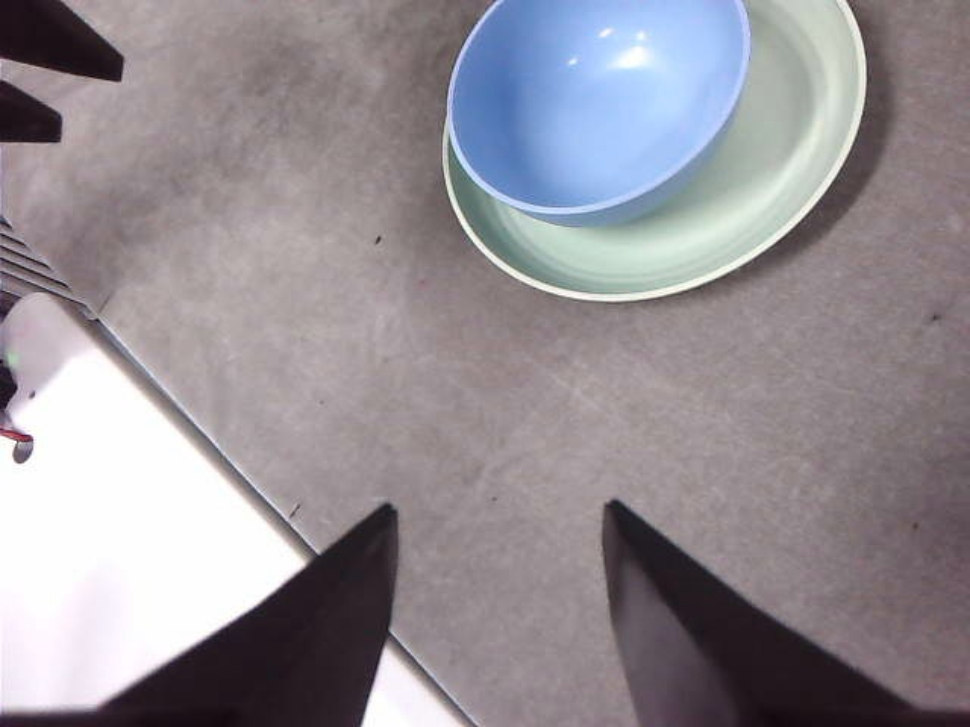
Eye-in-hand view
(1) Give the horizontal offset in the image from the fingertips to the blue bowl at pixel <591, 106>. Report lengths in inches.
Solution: 1.9 in right
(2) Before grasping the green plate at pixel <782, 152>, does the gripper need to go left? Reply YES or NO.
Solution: NO
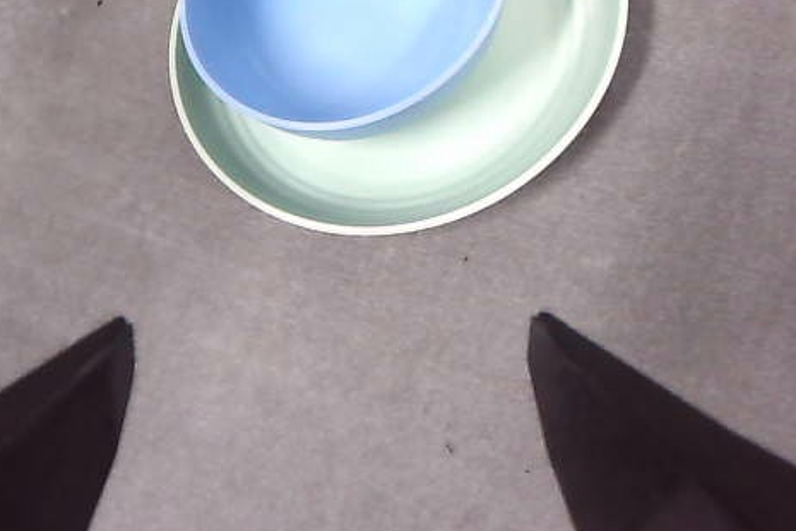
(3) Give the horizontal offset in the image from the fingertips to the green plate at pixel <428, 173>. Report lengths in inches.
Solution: 1.6 in right
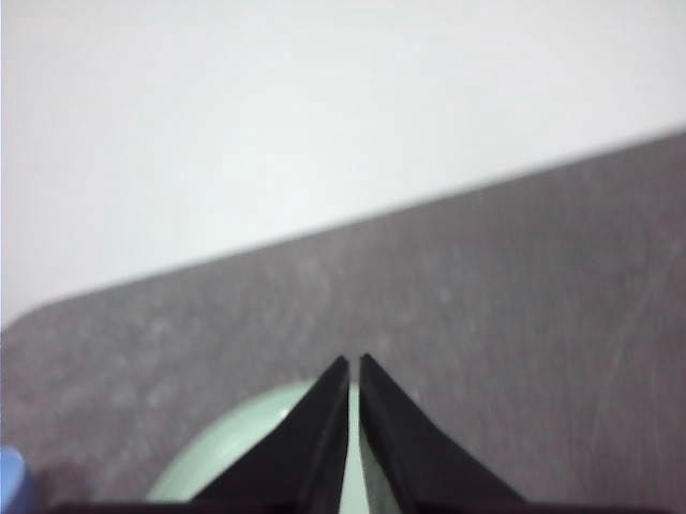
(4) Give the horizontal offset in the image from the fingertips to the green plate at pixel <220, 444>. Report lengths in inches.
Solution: 4.1 in left
